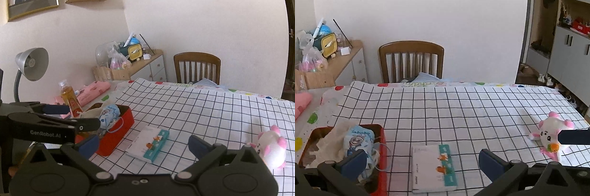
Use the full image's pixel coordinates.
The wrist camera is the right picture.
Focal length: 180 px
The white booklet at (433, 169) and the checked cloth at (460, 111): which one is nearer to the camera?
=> white booklet
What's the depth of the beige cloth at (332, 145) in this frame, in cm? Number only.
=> 30.8
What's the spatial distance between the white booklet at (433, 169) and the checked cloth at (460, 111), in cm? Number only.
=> 24.5
